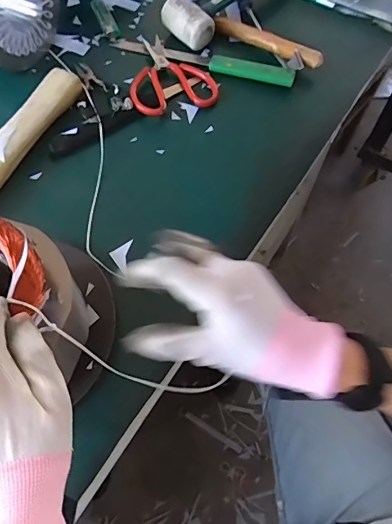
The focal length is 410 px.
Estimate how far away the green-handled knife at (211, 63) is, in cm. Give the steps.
Edges: (112, 42), (294, 78)
Real size across the line of sight ≈ 25.8 cm
Size in pixels = √((294 − 112)² + (78 − 42)²) = 186 px
Distance from the camera = focal length × real size / size in pixels = 410 × 25.8 / 186 = 56.9 cm
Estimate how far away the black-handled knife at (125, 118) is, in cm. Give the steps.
Edges: (48, 150), (201, 83)
Real size across the line of sight ≈ 21.6 cm
Size in pixels = √((201 − 48)² + (150 − 83)²) = 167 px
Distance from the camera = focal length × real size / size in pixels = 410 × 21.6 / 167 = 53.0 cm
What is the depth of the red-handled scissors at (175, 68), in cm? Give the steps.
Edges: (129, 88), (219, 88)
Real size across the line of sight ≈ 12.2 cm
Size in pixels = 219 − 129 = 90 px
Distance from the camera = focal length × real size / size in pixels = 410 × 12.2 / 90 = 55.6 cm
